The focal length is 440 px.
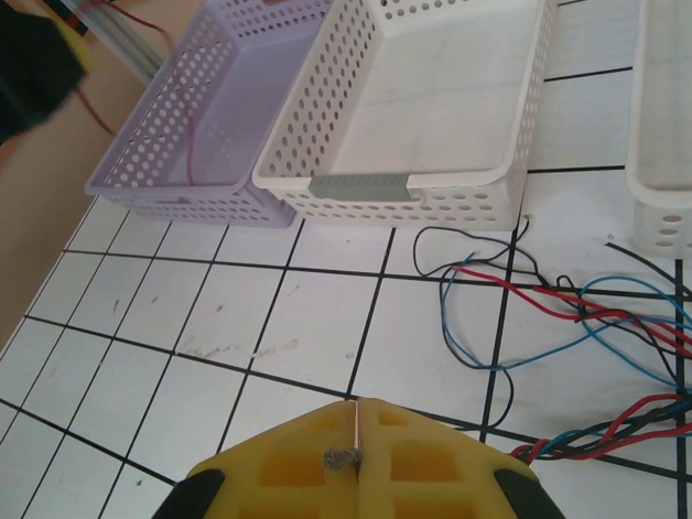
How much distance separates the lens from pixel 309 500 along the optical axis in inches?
2.26

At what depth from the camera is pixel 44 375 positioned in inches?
19.57

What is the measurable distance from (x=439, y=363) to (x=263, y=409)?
147mm

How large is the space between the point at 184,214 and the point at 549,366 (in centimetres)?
38.9

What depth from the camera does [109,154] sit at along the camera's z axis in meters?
0.512

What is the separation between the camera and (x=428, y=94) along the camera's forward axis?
1.424 ft

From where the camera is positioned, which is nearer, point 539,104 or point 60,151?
point 539,104

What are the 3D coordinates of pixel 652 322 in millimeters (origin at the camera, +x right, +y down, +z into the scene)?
(184, 38, 257)

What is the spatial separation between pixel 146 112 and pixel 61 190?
248 mm

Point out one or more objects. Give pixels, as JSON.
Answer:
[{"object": "thin reddish strand", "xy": [356, 428]}]

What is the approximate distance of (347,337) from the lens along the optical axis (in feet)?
1.133

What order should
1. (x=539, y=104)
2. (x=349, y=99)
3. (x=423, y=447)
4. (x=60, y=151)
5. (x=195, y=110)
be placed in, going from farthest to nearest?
(x=60, y=151)
(x=195, y=110)
(x=349, y=99)
(x=539, y=104)
(x=423, y=447)

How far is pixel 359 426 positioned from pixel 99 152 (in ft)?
2.634

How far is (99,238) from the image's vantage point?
58.8 centimetres

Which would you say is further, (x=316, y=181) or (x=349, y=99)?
(x=349, y=99)

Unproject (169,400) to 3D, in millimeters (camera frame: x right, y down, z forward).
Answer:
(-162, 129, 396)

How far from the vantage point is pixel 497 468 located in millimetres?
63

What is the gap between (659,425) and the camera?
0.233 m
